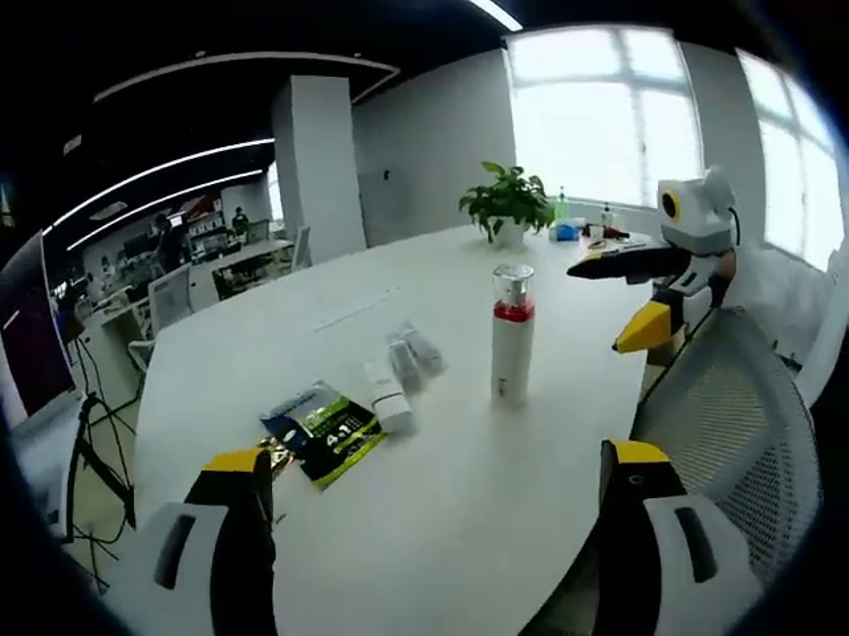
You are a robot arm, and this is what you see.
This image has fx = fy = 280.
Input: In a depth map coloured red for near and blue for far, would the potted plant be redder than the small bottle at (x=514, y=310)?
Output: no
Input: Does the potted plant fall short of being as close to the camera as the small bottle at (x=514, y=310)?
Output: yes
Input: A caption banner slides in from one edge of the photo. From which edge, top or bottom, must it come to cover the potted plant before the small bottle at (x=514, y=310)?
Output: top
